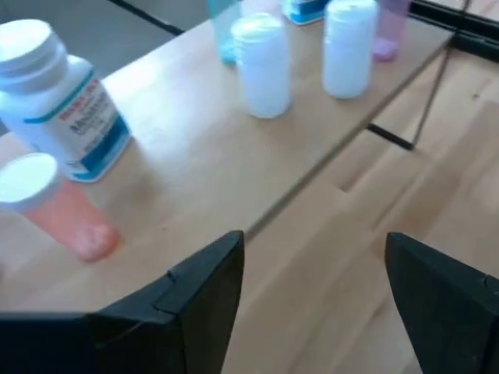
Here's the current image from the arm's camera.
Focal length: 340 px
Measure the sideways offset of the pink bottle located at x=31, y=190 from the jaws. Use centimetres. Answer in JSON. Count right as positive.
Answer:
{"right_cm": -11.4}
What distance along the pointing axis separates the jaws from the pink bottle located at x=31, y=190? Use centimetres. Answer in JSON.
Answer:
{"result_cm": 2.8}
